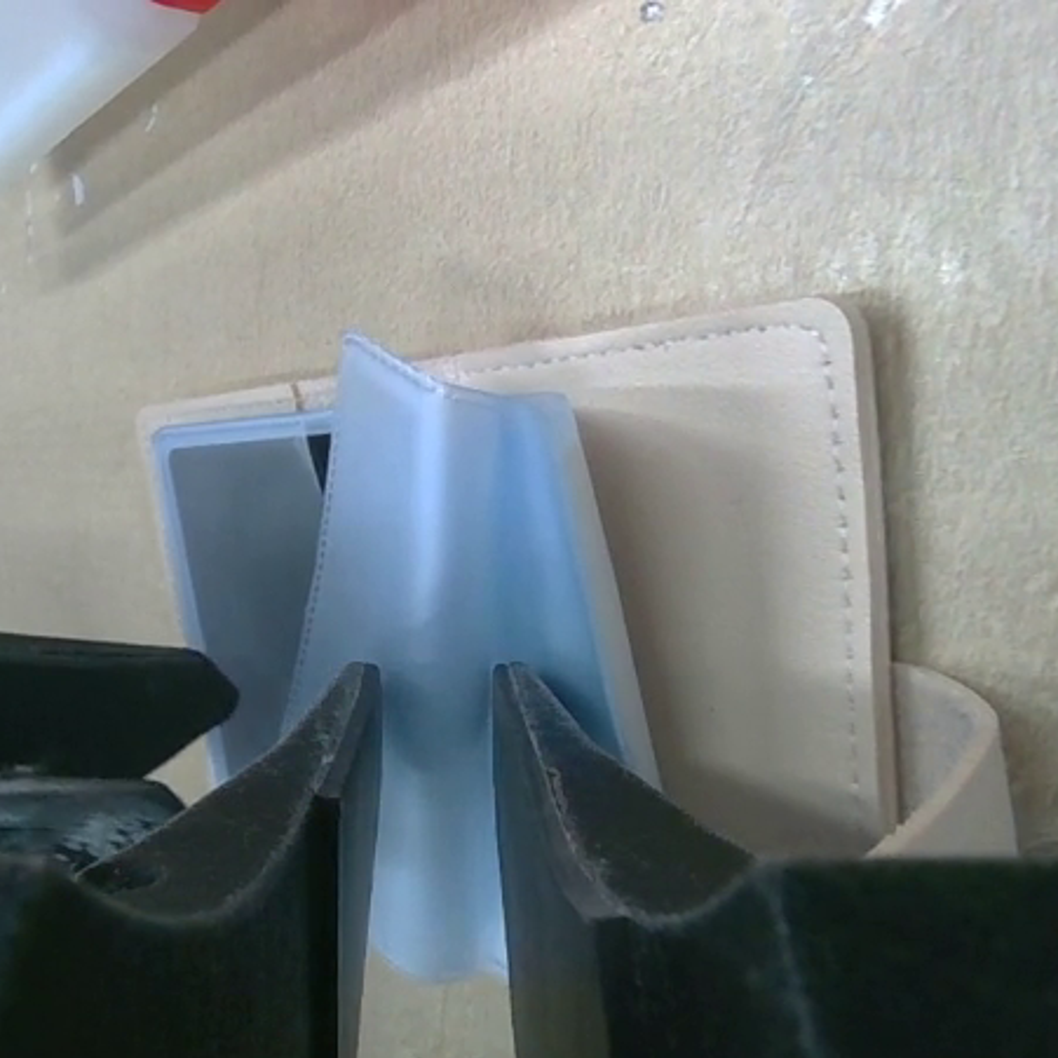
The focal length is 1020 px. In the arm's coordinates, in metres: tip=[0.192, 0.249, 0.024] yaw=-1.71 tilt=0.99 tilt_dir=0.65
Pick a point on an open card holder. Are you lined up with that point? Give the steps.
Open card holder: pixel (747, 540)
Where the gripper would land, going straight down: (435, 684)
Offset right in the image ≈ 0.042 m
Offset up in the image ≈ 0.027 m
Image right, in the arm's axes = (cos(yaw), sin(yaw)) = (cos(-1.71), sin(-1.71)) = (-0.139, -0.990)
Image up, in the arm's axes = (-sin(yaw), cos(yaw)) = (0.990, -0.139)
Move = offset right · image right + offset up · image up = 0.042 · (-0.139, -0.990) + 0.027 · (0.990, -0.139) = (0.021, -0.045) m
New position = tip + move = (0.192, 0.249) + (0.021, -0.045) = (0.213, 0.204) m
Distance to move = √(0.021² + (-0.045)²) = 0.050 m
Lined up (within 0.02 m)? 0.050 ≥ 0.02, so no
